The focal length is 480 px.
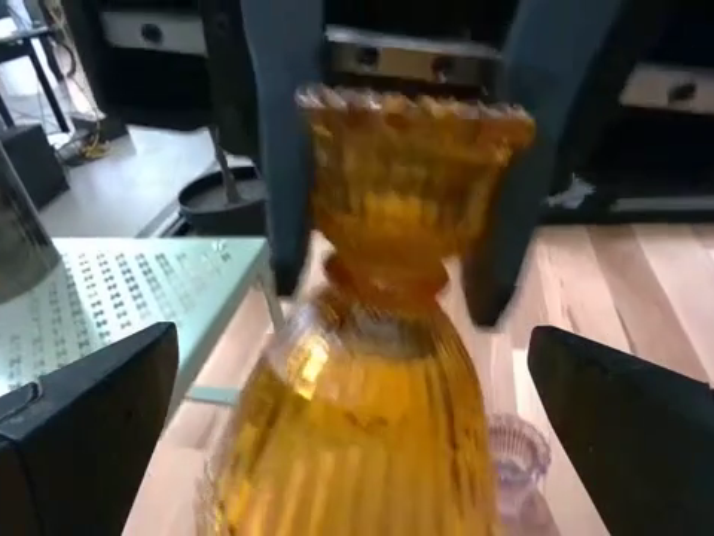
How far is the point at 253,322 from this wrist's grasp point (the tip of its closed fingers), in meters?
0.384

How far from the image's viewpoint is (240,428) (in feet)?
0.288

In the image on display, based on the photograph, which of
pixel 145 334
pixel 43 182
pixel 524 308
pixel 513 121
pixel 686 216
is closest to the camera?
pixel 513 121

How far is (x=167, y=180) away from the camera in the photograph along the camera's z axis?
313.5 cm

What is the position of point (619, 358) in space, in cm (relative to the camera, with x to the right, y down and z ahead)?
(4.7, 1.6, 9.1)

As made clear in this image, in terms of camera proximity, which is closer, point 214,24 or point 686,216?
point 214,24

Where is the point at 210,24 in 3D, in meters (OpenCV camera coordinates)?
(-0.036, -0.059, 0.114)

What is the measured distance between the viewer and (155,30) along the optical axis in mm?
129

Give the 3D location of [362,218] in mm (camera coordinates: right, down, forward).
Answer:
(1, -8, 80)

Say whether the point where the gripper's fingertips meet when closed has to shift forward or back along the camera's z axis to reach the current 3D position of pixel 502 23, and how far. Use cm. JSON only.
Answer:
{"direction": "forward", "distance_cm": 1.8}

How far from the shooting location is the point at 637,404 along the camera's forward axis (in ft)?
0.264

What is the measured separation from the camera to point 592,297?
45.9 centimetres

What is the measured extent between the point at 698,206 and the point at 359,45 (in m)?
0.552

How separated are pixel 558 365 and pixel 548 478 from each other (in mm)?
256

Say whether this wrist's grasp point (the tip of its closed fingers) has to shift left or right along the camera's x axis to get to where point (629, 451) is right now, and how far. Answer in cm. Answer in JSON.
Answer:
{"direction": "right", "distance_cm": 4.4}

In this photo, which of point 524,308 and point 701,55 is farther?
point 524,308

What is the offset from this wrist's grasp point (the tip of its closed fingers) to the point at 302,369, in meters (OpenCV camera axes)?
(-0.010, -0.002, -0.026)

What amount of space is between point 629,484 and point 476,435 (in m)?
0.025

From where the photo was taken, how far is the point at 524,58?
0.102 meters

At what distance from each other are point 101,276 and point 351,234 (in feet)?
0.856

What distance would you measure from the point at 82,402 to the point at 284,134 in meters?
0.056

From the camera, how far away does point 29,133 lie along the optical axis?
2.969 m

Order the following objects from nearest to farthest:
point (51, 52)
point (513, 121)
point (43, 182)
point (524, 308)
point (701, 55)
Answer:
point (513, 121) < point (701, 55) < point (524, 308) < point (43, 182) < point (51, 52)

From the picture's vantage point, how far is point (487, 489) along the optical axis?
86mm

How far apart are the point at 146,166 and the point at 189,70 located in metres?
3.673

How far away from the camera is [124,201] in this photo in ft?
9.602
